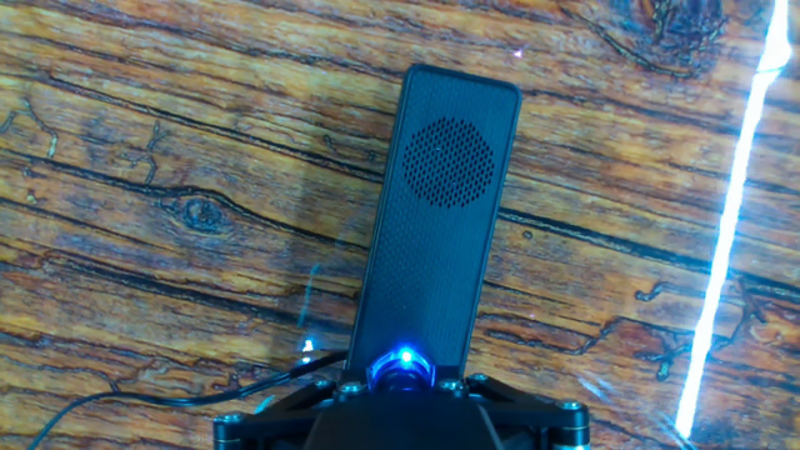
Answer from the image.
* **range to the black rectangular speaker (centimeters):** 28
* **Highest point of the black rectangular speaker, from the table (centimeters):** 6
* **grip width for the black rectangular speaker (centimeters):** 6
